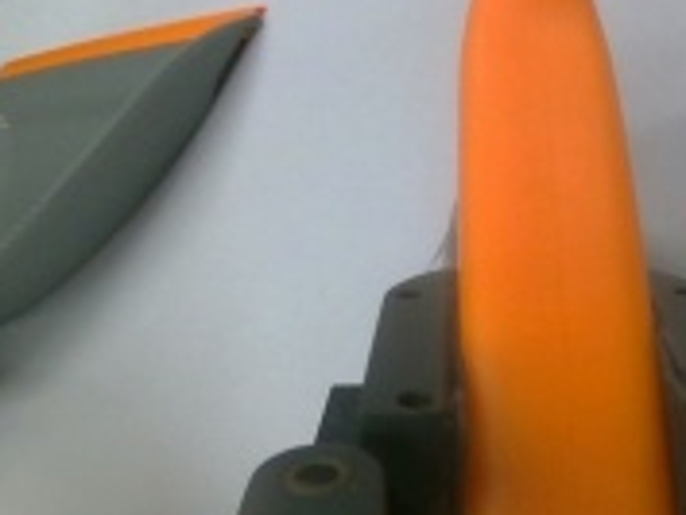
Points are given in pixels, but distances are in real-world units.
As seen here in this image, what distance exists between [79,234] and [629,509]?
231mm

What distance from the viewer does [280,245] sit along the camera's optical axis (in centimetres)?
22.9

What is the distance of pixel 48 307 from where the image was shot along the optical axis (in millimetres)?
290

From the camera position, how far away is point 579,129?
8.6cm

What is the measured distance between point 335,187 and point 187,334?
0.186 feet

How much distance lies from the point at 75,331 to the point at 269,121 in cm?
8.8

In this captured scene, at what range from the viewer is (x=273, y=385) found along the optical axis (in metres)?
0.204

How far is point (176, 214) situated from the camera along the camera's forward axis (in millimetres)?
268

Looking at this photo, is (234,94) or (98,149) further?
(234,94)

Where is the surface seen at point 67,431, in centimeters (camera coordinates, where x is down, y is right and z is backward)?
(5.0, -7.6, -25.0)

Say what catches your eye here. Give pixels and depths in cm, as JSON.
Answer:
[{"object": "orange handle", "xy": [548, 272], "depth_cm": 8.0}]

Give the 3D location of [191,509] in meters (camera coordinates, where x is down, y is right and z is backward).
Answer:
(0.059, -0.034, -0.201)

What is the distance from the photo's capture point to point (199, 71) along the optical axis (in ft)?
0.917

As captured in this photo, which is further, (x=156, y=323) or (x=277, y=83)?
(x=277, y=83)

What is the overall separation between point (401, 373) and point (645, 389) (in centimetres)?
2.4

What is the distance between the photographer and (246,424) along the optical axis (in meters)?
0.204

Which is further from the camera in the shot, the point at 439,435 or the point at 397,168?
the point at 397,168

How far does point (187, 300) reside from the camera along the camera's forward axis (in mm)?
243
